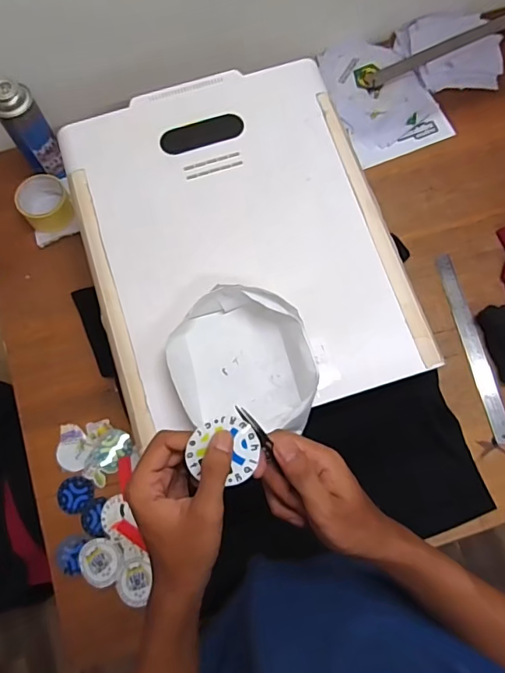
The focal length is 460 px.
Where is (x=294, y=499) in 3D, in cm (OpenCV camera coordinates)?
(3.4, 13.4, 37.3)

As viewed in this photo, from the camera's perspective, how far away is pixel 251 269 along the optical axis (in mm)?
633

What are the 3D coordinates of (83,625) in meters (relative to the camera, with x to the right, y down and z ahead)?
(-0.246, 0.420, 0.646)

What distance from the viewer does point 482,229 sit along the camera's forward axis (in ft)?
2.704

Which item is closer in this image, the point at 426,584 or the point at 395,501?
the point at 426,584

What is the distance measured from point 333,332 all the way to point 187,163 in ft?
1.044

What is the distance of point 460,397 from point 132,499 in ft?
1.910

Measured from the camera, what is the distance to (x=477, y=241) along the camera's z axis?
824 millimetres

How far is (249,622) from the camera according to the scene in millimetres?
406

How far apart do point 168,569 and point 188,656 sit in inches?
3.01

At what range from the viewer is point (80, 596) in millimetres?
656

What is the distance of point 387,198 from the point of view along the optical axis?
2.764ft

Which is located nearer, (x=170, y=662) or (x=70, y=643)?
(x=170, y=662)

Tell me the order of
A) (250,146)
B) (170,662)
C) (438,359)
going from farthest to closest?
(250,146) > (438,359) > (170,662)

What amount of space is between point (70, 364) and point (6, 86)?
433 millimetres

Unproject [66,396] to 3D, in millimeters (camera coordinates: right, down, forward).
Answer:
(-298, 97, 733)

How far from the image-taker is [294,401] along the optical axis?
565 millimetres

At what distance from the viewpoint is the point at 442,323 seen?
0.785 metres

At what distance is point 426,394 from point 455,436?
0.095 meters

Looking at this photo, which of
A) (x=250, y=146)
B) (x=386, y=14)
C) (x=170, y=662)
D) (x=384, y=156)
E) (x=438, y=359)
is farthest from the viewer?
(x=386, y=14)

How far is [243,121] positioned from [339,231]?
8.75 inches

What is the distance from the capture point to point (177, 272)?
63.2 centimetres

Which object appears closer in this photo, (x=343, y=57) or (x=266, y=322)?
(x=266, y=322)
